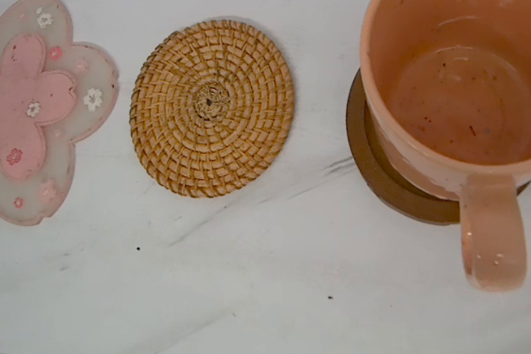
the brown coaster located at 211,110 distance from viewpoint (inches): 11.6
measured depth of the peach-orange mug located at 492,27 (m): 0.232
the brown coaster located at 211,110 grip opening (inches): 4.2
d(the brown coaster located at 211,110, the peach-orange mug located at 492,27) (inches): 6.5
